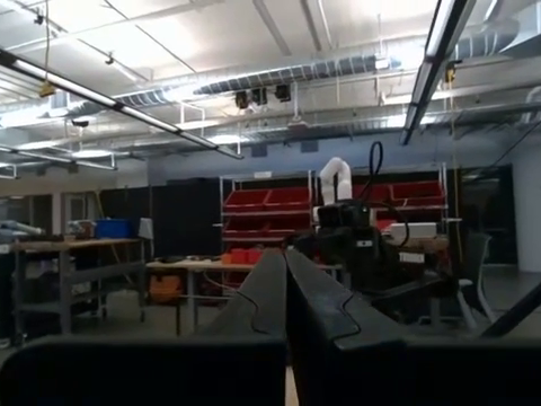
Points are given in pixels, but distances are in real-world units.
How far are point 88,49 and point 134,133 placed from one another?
1.83 metres

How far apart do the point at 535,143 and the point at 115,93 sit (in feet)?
17.42

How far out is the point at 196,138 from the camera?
5.19 m

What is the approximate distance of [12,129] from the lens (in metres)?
5.11

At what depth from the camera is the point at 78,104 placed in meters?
4.36

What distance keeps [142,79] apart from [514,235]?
16.204ft

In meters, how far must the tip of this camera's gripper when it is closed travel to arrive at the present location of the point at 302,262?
0.01

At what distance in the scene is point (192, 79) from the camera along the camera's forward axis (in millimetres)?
4095

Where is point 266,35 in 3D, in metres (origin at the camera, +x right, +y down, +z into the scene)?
(-0.043, -1.655, 3.618)

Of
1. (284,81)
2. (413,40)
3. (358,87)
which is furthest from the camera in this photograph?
(358,87)

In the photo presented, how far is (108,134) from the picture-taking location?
525.0 cm

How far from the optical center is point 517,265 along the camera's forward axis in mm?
4573

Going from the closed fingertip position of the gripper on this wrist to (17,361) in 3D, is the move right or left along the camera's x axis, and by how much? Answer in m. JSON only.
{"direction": "left", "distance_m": 0.030}

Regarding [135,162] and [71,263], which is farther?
[135,162]

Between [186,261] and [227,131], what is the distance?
2194 mm

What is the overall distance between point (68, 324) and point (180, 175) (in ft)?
8.55

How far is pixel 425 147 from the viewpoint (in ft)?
16.45

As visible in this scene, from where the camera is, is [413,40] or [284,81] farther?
[284,81]

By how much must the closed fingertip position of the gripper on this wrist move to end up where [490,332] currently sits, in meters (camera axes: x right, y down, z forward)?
(0.409, 0.223, 0.587)

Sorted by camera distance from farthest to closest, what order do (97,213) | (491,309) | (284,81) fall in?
1. (97,213)
2. (284,81)
3. (491,309)

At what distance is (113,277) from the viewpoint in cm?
412.5

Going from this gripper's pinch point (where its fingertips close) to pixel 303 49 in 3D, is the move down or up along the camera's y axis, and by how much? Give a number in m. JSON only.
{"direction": "up", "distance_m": 1.628}

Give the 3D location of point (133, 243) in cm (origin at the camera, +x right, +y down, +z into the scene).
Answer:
(-153.8, 44.9, 402.3)

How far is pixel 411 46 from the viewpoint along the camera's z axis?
365.5 cm

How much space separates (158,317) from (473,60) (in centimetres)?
457.9

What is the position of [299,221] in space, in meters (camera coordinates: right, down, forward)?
(0.311, 0.206, 4.050)

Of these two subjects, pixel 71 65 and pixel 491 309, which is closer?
pixel 491 309
